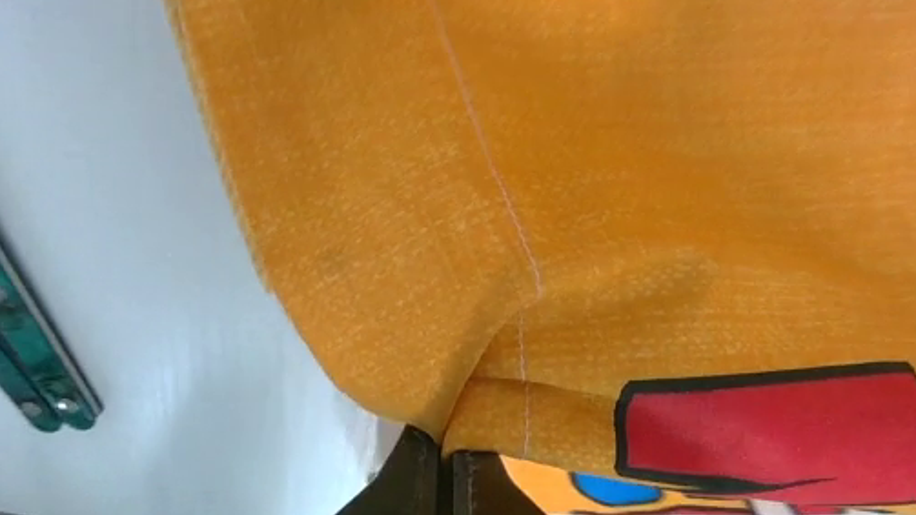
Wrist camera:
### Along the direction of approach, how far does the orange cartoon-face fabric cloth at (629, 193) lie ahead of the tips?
Approximately 4.7 cm

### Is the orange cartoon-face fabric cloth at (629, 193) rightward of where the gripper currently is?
Yes

